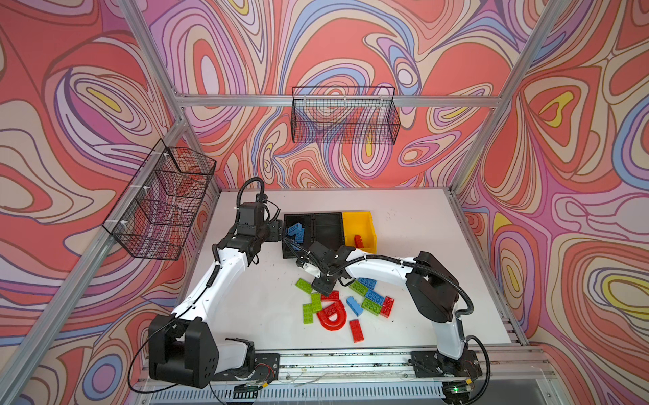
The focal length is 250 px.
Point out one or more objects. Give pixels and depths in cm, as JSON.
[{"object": "blue lego brick", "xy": [377, 298], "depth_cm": 86.6}, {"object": "green lego brick", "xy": [370, 306], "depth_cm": 85.1}, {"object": "red lego brick right inner", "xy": [387, 302], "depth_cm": 86.2}, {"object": "red lego arch piece", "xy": [337, 307], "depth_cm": 84.8}, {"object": "red lego brick", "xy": [357, 336], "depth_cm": 79.3}, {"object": "blue lego brick beside arch", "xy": [354, 305], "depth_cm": 84.6}]
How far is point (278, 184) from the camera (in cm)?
126.0
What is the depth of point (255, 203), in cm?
67.0
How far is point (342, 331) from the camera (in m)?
0.82
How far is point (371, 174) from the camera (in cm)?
123.0
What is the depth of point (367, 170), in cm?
121.3
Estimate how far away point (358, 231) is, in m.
1.10
